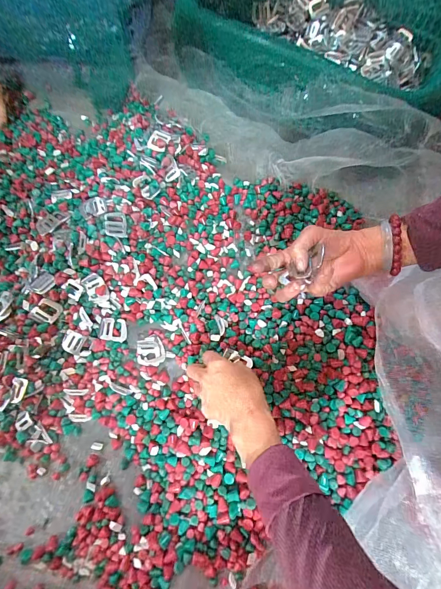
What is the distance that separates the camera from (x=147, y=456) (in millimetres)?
450

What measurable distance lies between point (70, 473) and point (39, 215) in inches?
16.05

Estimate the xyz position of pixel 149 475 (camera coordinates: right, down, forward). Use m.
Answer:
(-0.099, 0.251, 0.441)

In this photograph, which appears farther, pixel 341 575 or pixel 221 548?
pixel 221 548

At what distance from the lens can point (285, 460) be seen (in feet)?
0.951

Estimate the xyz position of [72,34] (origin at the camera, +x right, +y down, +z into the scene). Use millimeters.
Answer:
(-288, -505, 617)

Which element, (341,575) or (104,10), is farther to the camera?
(104,10)

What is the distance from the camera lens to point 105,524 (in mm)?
421

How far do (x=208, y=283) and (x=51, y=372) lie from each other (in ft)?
0.886

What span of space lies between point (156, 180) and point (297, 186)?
0.248 meters

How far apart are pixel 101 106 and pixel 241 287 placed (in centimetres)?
46.1

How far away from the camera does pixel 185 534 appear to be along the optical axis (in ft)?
1.355

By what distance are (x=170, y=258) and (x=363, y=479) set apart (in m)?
0.427

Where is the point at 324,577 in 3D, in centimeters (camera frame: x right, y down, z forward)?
(7.2, 19.5, 21.9)

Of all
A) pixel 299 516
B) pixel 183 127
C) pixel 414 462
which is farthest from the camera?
pixel 183 127

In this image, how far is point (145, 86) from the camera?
63.2 centimetres

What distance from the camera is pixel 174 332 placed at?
49.6 cm

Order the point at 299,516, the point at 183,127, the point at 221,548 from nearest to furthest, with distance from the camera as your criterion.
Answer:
the point at 299,516
the point at 221,548
the point at 183,127

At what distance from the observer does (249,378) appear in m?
0.375

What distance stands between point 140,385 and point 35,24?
0.713 m

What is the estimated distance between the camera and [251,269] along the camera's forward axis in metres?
0.526

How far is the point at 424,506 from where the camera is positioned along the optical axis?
1.056 ft

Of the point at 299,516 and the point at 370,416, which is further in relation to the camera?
the point at 370,416
